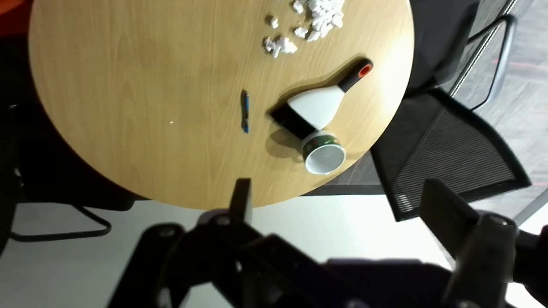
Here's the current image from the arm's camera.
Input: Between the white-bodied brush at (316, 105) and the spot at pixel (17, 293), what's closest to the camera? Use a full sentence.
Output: Of the white-bodied brush at (316, 105) and the spot at pixel (17, 293), the shallower in depth is the white-bodied brush at (316, 105).
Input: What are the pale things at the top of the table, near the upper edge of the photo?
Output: Small crumpled white pieces
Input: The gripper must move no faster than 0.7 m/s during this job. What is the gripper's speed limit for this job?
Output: The gripper's speed limit is 0.7 m/s.
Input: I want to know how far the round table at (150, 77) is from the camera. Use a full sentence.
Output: From the viewpoint of this photo, the round table at (150, 77) is 29 inches away.
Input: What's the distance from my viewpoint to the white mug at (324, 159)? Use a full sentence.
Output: The depth at the white mug at (324, 159) is 38 inches.
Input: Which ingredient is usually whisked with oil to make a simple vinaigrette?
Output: Vinegar
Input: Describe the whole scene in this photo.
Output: A round, light wood table is seen from above with a few small items on it, including a brush, a cup, a pen and some white scraps. Black chairs stand around the table, and dark gripper parts show along the bottom edge.
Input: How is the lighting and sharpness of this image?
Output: The tabletop is brightly lit but the image is somewhat soft, with the gripper parts dark and blurry.
